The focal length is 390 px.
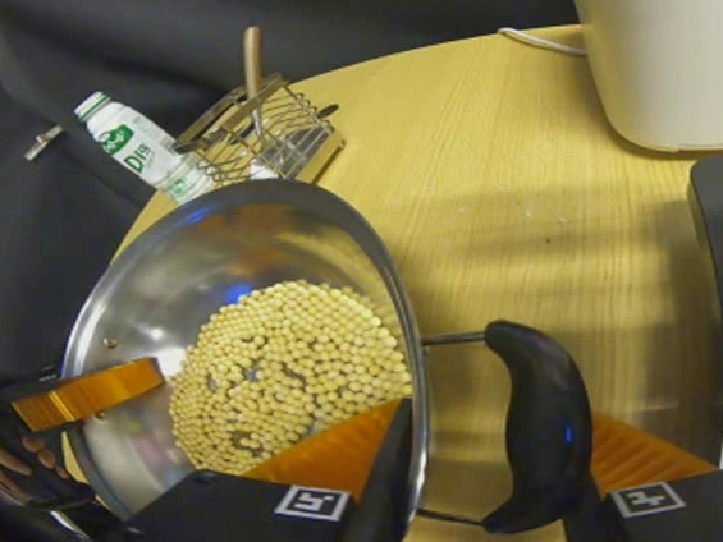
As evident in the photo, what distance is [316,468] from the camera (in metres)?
0.097

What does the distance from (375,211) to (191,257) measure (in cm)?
14.0

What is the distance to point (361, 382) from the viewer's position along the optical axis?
0.187 m

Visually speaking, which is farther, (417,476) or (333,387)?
(333,387)

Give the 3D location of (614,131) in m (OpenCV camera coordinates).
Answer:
(0.167, -0.114, 0.208)

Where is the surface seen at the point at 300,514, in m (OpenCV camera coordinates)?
(-0.019, 0.059, 0.067)

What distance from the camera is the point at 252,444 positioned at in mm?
199

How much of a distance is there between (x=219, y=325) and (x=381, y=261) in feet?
0.550

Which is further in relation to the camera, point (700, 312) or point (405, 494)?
point (700, 312)

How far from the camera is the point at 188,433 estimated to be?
0.726ft

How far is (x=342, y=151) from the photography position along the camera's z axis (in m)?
0.359

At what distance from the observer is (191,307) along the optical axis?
0.258 metres

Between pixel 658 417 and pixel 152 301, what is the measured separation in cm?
31.5

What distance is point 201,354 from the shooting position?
0.252 metres

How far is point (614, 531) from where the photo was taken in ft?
0.150

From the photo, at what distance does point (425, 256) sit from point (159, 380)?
0.229 metres
